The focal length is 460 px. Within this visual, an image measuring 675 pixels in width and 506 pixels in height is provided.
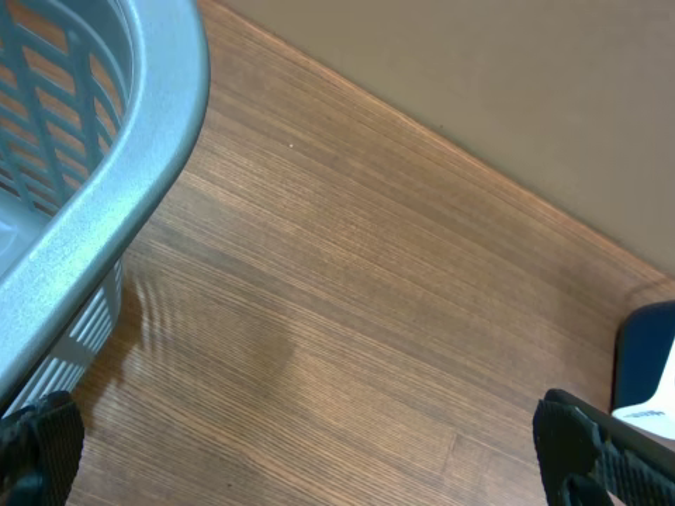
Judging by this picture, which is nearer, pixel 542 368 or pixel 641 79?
pixel 641 79

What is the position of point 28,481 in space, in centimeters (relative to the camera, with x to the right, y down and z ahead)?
(-5.5, 4.1, 7.8)

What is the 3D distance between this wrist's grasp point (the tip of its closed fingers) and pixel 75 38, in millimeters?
157

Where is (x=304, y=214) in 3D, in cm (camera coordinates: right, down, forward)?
(-3.2, -3.6, 42.8)

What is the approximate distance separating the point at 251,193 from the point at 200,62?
0.30 meters

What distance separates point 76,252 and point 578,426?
10.6 centimetres

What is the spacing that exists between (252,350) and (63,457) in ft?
0.96

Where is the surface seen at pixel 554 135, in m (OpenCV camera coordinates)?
(0.208, -0.113, 0.449)

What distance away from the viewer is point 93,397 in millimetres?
327

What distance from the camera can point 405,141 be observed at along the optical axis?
0.49 metres

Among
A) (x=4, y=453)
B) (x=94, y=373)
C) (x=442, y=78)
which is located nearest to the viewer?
(x=4, y=453)

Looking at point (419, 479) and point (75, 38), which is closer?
point (75, 38)

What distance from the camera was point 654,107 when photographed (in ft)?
1.26

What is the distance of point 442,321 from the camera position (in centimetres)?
43.7

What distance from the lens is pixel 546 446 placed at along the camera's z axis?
0.09 m

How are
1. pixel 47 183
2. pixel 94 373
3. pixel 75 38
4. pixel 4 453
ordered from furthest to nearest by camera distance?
1. pixel 94 373
2. pixel 47 183
3. pixel 75 38
4. pixel 4 453

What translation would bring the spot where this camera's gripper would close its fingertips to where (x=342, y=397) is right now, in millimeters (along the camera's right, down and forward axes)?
(10, 87, 290)

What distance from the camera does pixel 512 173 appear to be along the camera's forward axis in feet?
1.70

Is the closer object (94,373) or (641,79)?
(94,373)

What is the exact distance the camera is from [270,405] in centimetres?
36.5

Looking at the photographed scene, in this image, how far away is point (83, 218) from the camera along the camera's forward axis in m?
0.10

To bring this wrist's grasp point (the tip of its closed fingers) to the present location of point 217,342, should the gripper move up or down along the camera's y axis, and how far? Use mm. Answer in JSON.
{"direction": "down", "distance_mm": 39}

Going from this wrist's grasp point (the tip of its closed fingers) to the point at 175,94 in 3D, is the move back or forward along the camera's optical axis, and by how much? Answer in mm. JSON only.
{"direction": "forward", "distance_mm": 22}

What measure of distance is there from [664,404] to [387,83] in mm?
393

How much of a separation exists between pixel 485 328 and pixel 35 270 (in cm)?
41.7

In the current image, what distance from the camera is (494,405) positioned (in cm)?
42.5

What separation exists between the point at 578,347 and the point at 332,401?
10.51 inches
